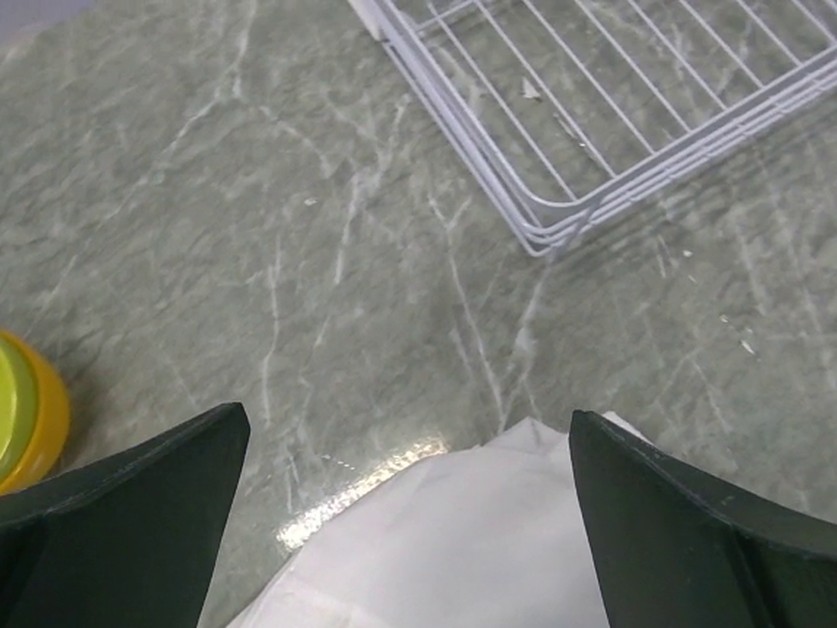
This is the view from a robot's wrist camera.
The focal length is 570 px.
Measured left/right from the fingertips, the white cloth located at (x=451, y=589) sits seventeen millimetres right.
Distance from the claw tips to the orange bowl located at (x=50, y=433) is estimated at two hundred eighty millimetres.
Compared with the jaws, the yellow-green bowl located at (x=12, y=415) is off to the left.
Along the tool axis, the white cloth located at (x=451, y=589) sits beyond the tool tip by nine millimetres.
